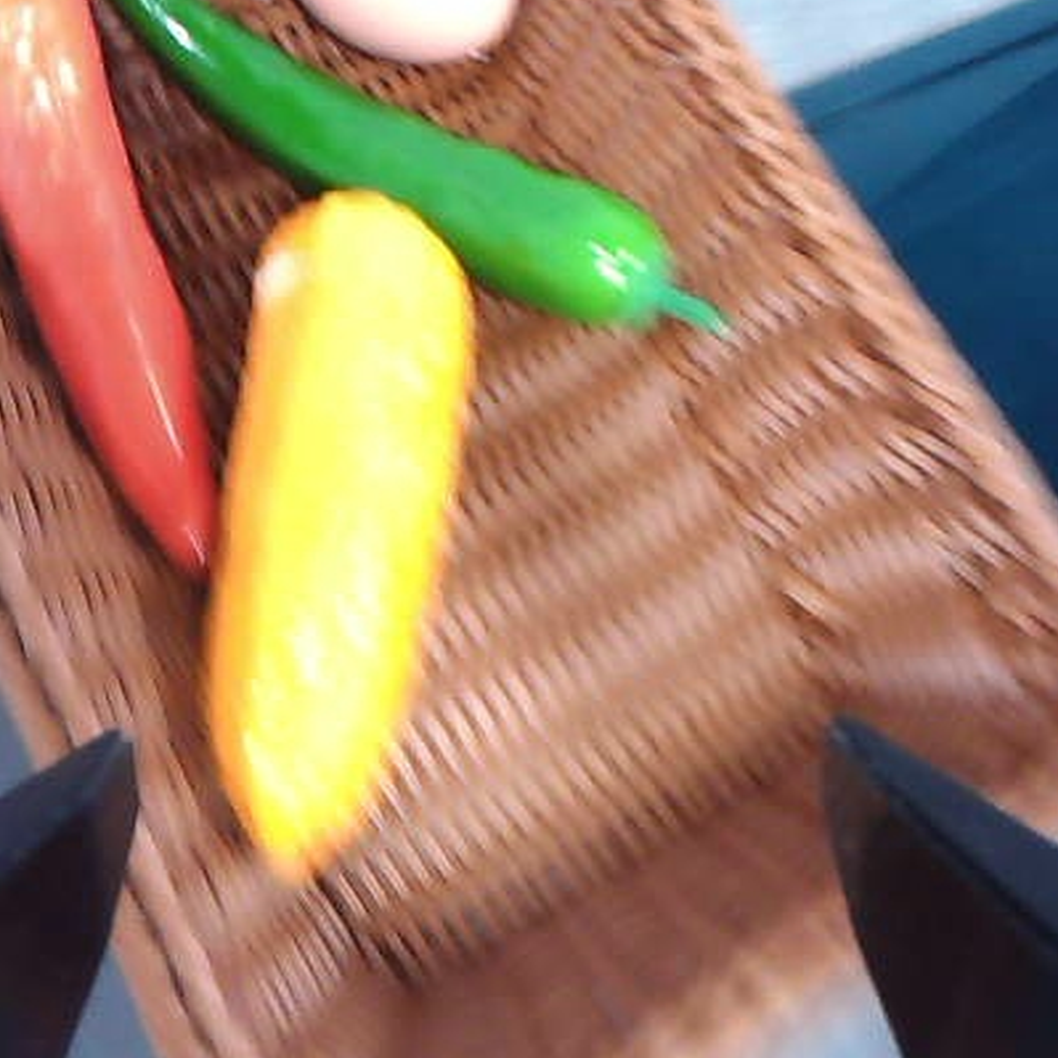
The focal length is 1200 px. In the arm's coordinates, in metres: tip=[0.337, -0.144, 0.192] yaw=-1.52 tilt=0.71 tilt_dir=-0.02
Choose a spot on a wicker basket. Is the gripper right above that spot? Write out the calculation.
Wicker basket: at (719, 544)
Going straight down, the gripper lands at: (450, 841)
Error right in the image ≈ 0.066 m
Error up in the image ≈ 0.069 m
Image right, in the arm's axes = (cos(yaw), sin(yaw)) = (cos(-1.52), sin(-1.52)) = (0.051, -0.999)
Image up, in the arm's axes = (-sin(yaw), cos(yaw)) = (0.999, 0.051)
Move = error right × image right + error up × image up = 0.066 × (0.051, -0.999) + 0.069 × (0.999, 0.051) = (0.072, -0.062) m
New position = tip + move = (0.337, -0.144) + (0.072, -0.062) = (0.409, -0.206) m
Length of the move = √(0.072² + (-0.062)²) = 0.095 m
Lined up (within 0.02 m)? 0.095 ≥ 0.02, so no
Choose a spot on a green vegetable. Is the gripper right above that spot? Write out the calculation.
Green vegetable: at (550, 239)
Going straight down, the gripper lands at: (450, 841)
Error right in the image ≈ 0.022 m
Error up in the image ≈ 0.130 m
Image right, in the arm's axes = (cos(yaw), sin(yaw)) = (cos(-1.52), sin(-1.52)) = (0.051, -0.999)
Image up, in the arm's axes = (-sin(yaw), cos(yaw)) = (0.999, 0.051)
Move = error right × image right + error up × image up = 0.022 × (0.051, -0.999) + 0.130 × (0.999, 0.051) = (0.131, -0.015) m
New position = tip + move = (0.337, -0.144) + (0.131, -0.015) = (0.468, -0.159) m
Length of the move = √(0.131² + (-0.015)²) = 0.132 m
Lined up (within 0.02 m)? 0.132 ≥ 0.02, so no
